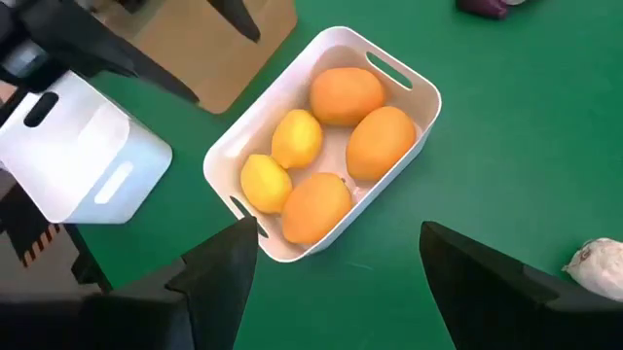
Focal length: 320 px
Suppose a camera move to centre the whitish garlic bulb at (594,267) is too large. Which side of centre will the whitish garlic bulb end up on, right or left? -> left
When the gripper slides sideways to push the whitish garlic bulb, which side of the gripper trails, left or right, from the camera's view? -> left
